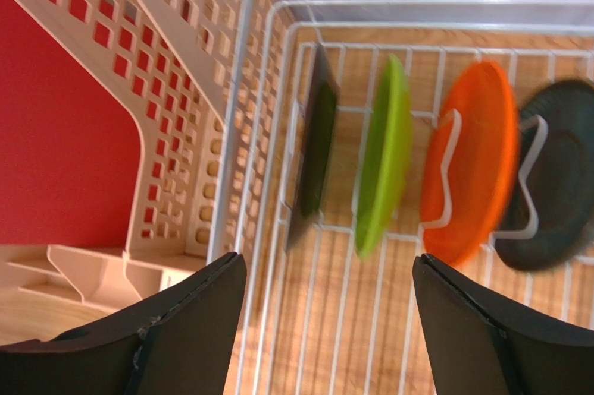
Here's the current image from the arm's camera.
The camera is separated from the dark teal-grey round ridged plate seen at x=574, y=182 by 24.3 cm.
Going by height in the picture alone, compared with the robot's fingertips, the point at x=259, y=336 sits lower.
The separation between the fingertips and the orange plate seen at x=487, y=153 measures 13.5 cm.
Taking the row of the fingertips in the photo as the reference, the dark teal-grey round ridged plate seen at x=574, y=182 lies above it.
